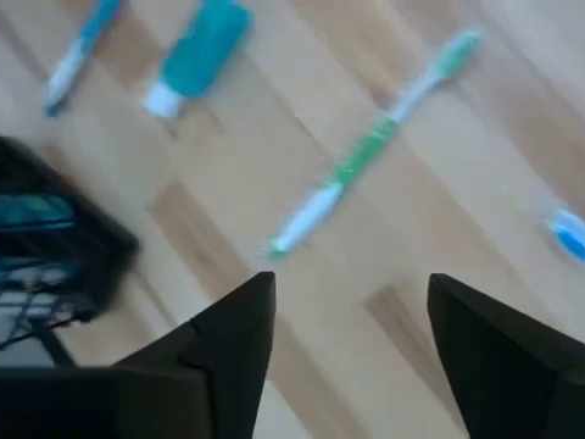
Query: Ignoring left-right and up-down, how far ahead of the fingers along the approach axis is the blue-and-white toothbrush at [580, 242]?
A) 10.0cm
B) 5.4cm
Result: A)
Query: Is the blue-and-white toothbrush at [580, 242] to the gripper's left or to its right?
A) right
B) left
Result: A)
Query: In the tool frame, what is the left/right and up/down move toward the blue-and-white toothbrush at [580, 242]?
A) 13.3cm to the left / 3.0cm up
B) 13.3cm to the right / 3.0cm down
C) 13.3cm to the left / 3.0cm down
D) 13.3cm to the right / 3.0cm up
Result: B)
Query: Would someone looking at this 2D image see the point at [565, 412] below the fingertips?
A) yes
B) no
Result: A)
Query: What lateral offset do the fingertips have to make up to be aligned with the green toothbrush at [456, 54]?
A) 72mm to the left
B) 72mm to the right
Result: B)
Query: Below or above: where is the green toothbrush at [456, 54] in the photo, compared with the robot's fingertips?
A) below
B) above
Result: B)
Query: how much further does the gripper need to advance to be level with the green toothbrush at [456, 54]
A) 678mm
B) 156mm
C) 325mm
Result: B)
